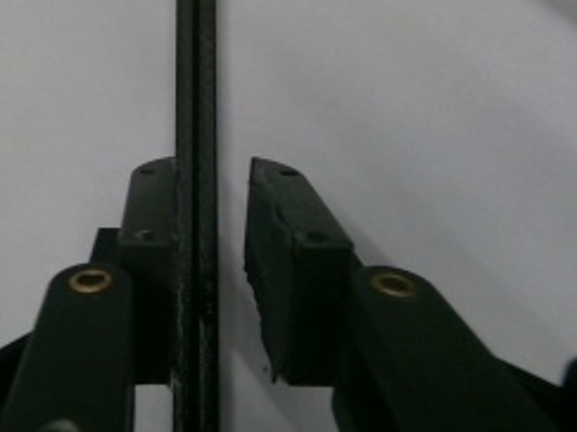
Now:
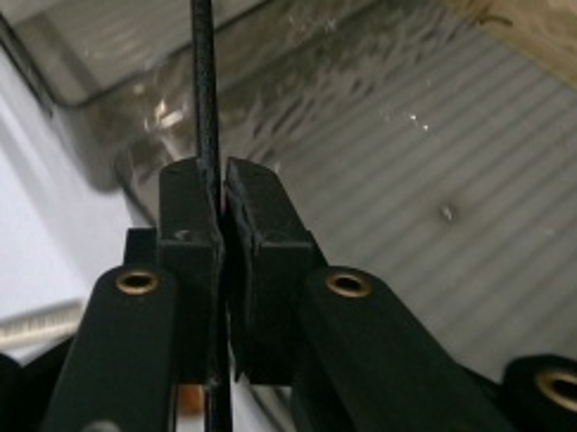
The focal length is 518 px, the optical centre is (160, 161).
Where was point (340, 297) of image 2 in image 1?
on the gripper
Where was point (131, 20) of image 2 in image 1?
out of view
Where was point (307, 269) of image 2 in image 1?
on the gripper
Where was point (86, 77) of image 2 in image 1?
out of view
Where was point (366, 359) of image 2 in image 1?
on the gripper
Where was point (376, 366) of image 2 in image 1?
on the gripper
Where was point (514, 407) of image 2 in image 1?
on the gripper
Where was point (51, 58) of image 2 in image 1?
out of view
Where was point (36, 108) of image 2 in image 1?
out of view
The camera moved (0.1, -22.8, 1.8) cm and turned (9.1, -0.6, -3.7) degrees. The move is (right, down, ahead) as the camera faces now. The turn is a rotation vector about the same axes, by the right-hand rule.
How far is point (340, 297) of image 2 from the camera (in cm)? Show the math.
In image 1: it moves with the camera, so can't triangulate
Depth ≈ 6.7 cm
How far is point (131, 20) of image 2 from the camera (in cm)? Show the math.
In image 1: out of view, so can't triangulate
Depth ≈ 33.5 cm
